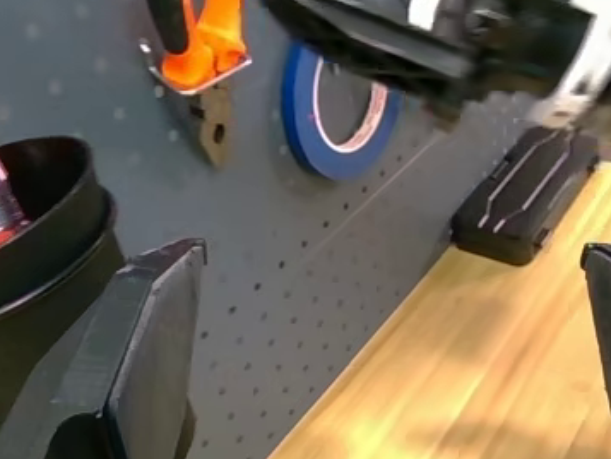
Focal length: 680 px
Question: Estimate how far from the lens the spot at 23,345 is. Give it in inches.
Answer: Roughly 8.0 in from the viewpoint.

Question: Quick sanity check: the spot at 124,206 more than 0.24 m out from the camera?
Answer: Yes.

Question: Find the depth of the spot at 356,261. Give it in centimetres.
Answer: 51.0 cm from the camera.

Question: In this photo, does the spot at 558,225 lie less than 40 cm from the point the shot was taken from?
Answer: No.

